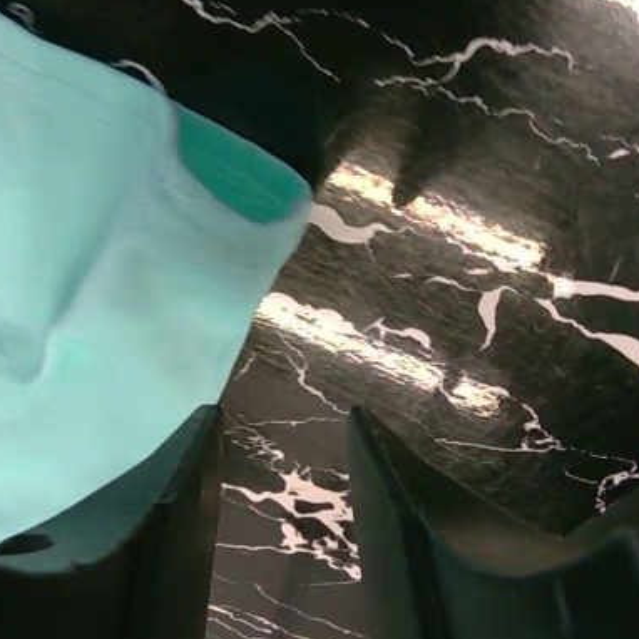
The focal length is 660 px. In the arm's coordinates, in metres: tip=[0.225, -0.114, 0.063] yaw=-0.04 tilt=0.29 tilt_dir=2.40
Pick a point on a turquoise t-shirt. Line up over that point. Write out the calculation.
Turquoise t-shirt: at (14, 258)
Where the gripper would land: (327, 284)
Offset right in the image ~ -0.097 m
Offset up in the image ~ 0.001 m
Image right, in the arm's axes = (cos(yaw), sin(yaw)) = (cos(-0.04), sin(-0.04)) = (0.999, -0.040)
Image up, in the arm's axes = (-sin(yaw), cos(yaw)) = (0.040, 0.999)
Move = offset right * image right + offset up * image up = -0.097 * (0.999, -0.040) + 0.001 * (0.040, 0.999) = (-0.097, 0.005) m
Target = tip + move = (0.225, -0.114) + (-0.097, 0.005) = (0.128, -0.109) m
Distance to move = sqrt((-0.097)**2 + 0.005**2) = 0.097 m
Lined up before moving (within 0.02 m)? 0.097 >= 0.02, so no
